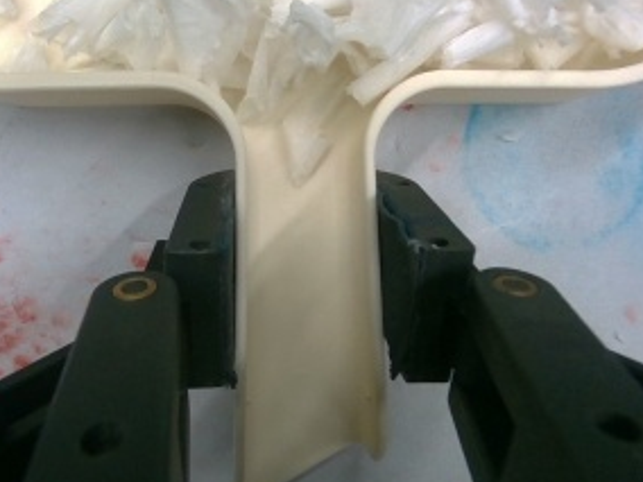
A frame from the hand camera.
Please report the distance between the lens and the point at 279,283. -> About 9.6 centimeters.
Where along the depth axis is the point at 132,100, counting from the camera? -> About 8.9 centimeters.
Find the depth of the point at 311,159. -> About 9.8 centimeters.
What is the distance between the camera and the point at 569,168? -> About 12.0 centimeters.
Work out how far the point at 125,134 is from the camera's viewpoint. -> About 10.6 centimeters.
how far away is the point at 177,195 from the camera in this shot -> About 10.8 centimeters.
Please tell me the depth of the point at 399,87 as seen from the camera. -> About 9.0 centimeters.
